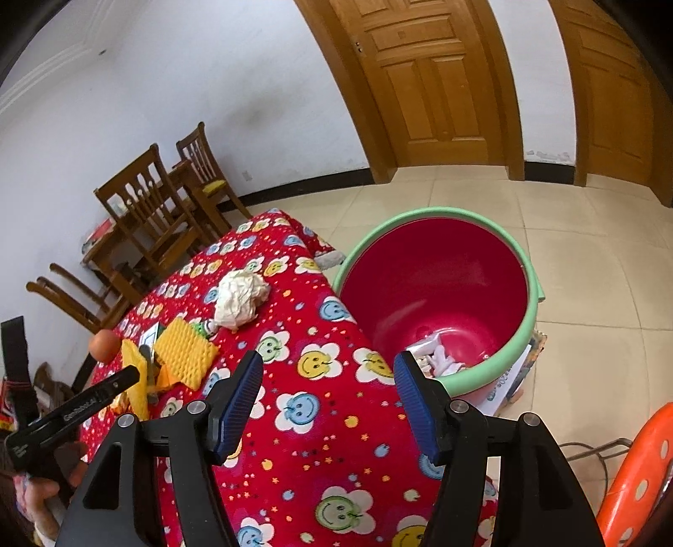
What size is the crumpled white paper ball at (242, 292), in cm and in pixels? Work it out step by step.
Real span ≈ 6.5 cm
Edge pixels: (235, 331), (247, 270)
Span in pixels = √((247 - 235)² + (331 - 270)²) = 62 px
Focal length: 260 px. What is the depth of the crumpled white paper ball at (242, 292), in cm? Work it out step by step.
Depth = focal length × real span / span in pixels = 260 × 6.5 / 62 = 27.3 cm
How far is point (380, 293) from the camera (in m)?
0.394
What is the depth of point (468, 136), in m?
1.258
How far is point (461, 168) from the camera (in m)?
1.401
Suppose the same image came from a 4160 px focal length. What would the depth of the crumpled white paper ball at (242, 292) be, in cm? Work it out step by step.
Depth = focal length × real span / span in pixels = 4160 × 6.5 / 62 = 436.1 cm
